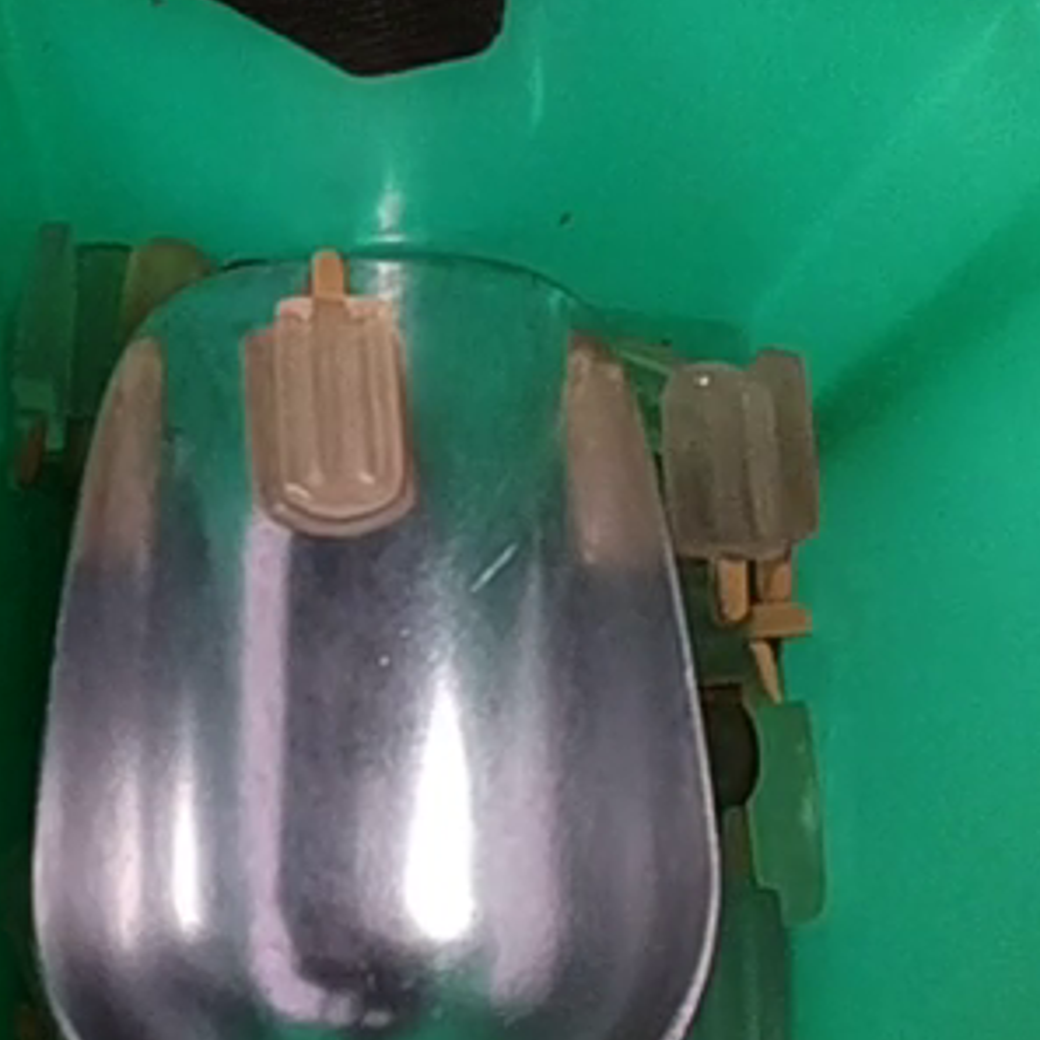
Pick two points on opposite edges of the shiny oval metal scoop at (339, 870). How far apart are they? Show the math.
Real size: about 5.7 cm
Edge pixels: (36, 870), (716, 870)
Size in pixels = 716 - 36 = 680 px
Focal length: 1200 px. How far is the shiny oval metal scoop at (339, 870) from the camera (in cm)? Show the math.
Distance from the camera = focal length * real size / size in pixels = 1200 * 5.7 / 680 = 10.1 cm
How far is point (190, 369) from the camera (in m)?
0.116
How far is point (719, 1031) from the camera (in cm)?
13.5
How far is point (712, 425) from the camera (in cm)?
14.7
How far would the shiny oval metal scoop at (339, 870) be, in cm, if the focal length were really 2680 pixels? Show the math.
Distance from the camera = focal length * real size / size in pixels = 2680 * 5.7 / 680 = 22.5 cm
